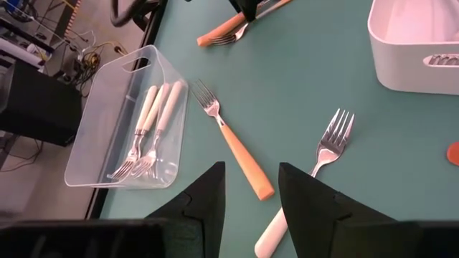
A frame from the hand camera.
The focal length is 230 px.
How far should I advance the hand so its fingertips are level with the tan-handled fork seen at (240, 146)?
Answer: 6.3 inches
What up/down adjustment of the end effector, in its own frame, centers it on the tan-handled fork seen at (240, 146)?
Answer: 2.3 inches down
